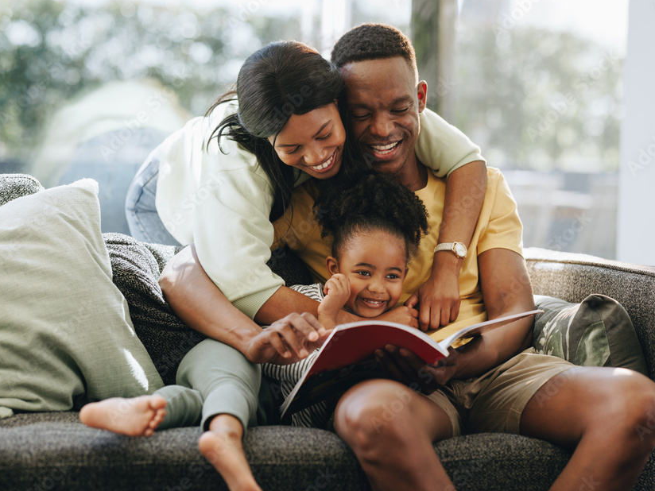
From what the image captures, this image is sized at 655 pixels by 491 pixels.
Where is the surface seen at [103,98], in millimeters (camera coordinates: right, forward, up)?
(-823, 2192, 543)

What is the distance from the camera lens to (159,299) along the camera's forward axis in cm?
128

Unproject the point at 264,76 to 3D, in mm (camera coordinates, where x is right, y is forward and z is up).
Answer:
(-131, 1226, 353)

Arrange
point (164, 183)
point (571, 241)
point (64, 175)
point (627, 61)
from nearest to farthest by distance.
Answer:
point (164, 183) → point (64, 175) → point (627, 61) → point (571, 241)

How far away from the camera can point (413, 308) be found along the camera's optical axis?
4.18 feet

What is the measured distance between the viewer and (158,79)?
90.5 inches

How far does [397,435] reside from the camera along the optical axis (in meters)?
0.89

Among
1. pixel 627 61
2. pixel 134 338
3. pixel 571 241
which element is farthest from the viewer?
pixel 571 241

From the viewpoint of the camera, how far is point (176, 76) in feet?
7.65

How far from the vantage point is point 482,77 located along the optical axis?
3.18 meters

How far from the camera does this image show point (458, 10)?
94.6 inches

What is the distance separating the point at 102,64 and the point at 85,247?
127 cm

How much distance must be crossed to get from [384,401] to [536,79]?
2.82 meters

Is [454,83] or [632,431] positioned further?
[454,83]

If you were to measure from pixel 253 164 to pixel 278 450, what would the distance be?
65cm

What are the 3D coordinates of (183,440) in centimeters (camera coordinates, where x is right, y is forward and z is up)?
(-22, 90, -30)

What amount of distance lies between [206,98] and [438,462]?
6.15ft

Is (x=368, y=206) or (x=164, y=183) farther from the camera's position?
(x=164, y=183)

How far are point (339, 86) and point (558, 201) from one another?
2443 millimetres

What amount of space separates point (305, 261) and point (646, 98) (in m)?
1.99

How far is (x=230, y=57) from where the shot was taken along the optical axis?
243cm

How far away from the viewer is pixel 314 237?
144 cm

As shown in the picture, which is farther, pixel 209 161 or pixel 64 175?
pixel 64 175
